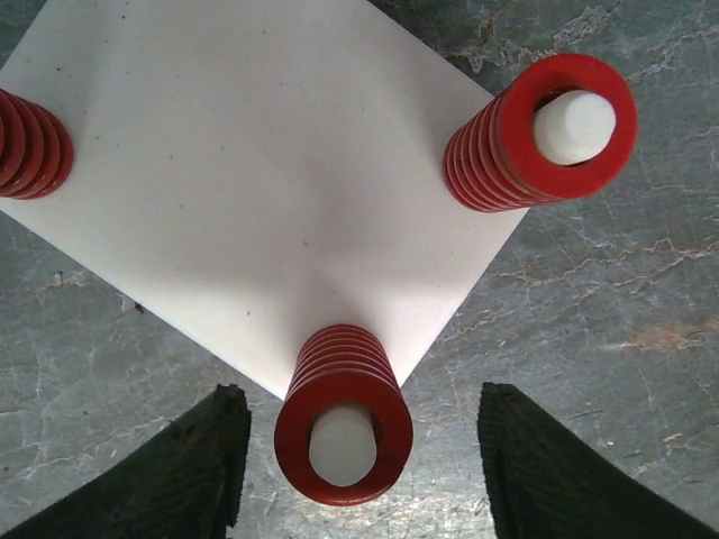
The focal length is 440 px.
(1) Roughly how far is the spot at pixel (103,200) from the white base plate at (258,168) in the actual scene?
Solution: 5.0 cm
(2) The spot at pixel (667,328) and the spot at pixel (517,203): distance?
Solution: 10.2 cm
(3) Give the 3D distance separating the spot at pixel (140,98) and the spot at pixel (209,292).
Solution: 6.4 cm
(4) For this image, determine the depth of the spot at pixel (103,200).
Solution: 13.7 cm
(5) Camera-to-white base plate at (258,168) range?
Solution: 13.8 cm
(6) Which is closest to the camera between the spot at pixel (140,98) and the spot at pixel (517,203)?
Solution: the spot at pixel (517,203)
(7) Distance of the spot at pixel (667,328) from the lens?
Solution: 16.1 cm
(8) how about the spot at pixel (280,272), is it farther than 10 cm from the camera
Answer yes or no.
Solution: yes
